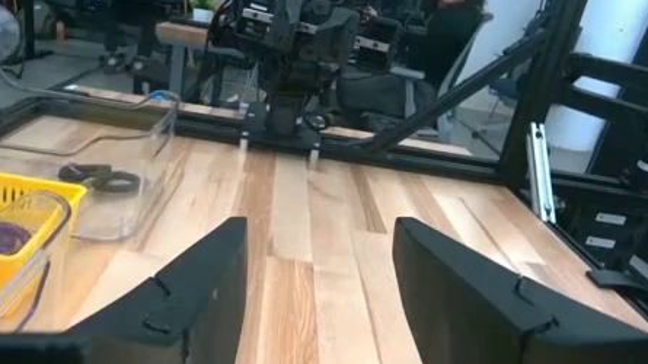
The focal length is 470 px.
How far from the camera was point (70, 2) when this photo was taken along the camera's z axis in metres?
3.750

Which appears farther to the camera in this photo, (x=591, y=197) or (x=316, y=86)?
(x=591, y=197)

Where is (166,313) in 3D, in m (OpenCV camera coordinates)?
(-0.021, 0.018, 0.062)

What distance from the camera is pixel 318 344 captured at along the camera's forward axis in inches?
14.08

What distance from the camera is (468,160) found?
800 mm

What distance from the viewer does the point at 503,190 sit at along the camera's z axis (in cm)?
76.3

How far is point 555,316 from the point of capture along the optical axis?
0.218ft

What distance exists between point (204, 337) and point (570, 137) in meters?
3.921

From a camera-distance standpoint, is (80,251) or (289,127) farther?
(289,127)

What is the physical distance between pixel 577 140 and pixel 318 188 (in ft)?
11.287

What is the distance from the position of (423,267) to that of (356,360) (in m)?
0.284

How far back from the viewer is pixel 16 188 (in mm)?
376

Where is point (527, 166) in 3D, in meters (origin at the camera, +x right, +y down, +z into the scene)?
(0.305, -0.024, 0.739)

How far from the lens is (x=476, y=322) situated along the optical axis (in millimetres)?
74

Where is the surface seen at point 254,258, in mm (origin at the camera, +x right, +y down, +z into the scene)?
(-67, 72, 444)

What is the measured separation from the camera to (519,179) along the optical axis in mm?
755

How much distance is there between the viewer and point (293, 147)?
2.346 ft

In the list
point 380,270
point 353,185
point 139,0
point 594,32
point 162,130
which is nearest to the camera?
point 162,130

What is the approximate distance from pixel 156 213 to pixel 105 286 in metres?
0.129

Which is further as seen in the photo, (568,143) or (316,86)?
(568,143)

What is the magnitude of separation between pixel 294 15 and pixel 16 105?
425mm

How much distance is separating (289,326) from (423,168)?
446 mm

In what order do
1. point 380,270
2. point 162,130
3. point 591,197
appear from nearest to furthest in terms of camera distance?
point 162,130, point 380,270, point 591,197
